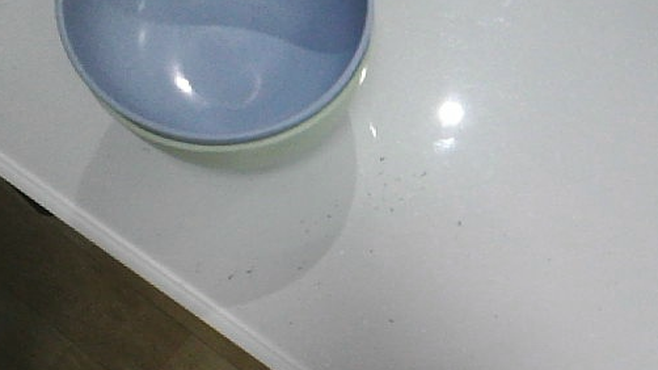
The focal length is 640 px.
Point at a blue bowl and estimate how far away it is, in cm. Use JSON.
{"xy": [219, 49], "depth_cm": 33.7}
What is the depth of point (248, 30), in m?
0.340
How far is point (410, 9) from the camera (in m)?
0.373
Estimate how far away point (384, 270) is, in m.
0.315
